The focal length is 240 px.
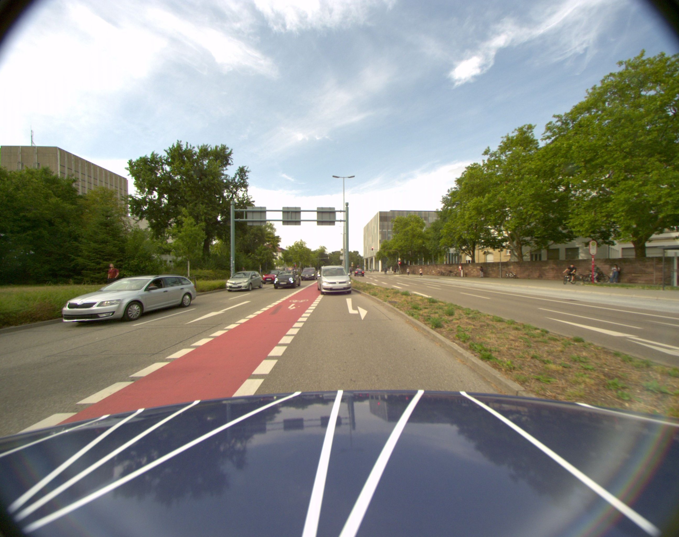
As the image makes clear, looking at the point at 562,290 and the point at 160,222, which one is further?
the point at 160,222

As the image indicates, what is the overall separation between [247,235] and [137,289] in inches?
1196

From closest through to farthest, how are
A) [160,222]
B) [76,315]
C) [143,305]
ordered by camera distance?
1. [76,315]
2. [143,305]
3. [160,222]

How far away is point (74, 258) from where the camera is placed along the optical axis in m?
19.9

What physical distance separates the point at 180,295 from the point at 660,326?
16.5 m

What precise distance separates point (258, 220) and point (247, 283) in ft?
24.5

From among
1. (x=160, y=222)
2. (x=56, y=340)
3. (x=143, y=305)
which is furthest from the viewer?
(x=160, y=222)

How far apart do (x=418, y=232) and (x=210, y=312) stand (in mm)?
53892

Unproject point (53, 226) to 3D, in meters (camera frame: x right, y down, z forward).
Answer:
(-30.70, -4.74, 25.43)

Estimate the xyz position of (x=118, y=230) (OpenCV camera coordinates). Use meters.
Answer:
(-20.79, -3.84, 22.28)

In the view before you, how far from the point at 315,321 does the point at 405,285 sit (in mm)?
16980

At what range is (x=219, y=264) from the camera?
3219cm

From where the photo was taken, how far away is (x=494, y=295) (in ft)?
48.8

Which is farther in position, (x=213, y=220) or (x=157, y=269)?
(x=213, y=220)

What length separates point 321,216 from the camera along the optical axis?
22.8 m

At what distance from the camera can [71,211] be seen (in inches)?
986

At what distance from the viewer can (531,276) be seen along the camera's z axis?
28402mm

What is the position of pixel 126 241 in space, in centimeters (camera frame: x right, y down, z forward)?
(-2050, -286, 2285)

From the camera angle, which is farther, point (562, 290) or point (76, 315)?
point (562, 290)

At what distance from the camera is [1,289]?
16267mm

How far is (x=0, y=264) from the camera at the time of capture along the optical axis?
66.3 feet

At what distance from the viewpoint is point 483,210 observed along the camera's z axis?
25211mm

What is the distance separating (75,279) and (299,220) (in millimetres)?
20580
